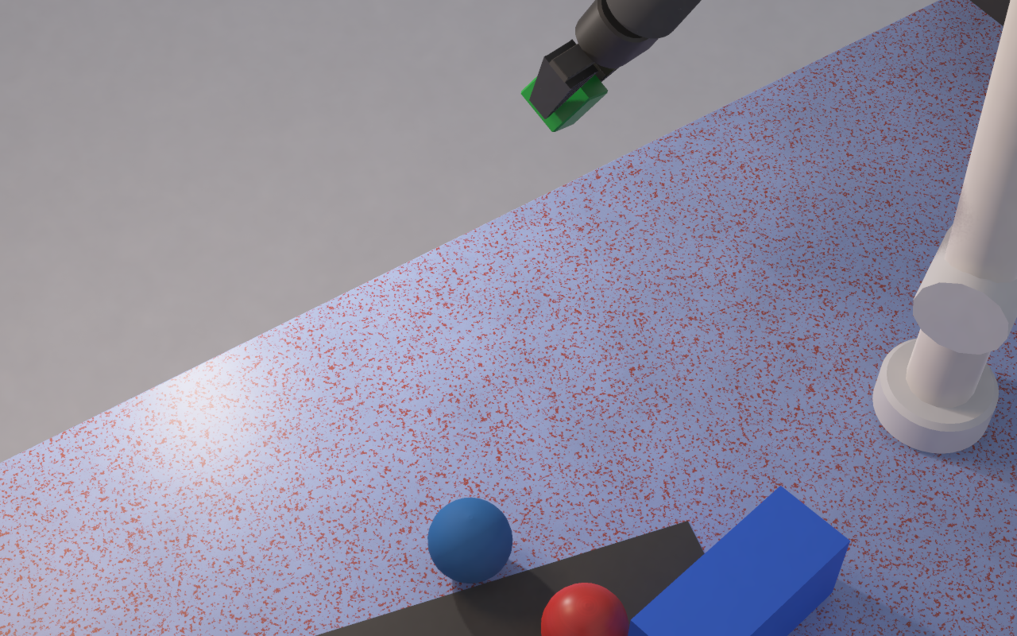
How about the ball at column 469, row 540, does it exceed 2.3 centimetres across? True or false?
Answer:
True
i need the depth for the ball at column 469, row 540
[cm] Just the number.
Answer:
111.2
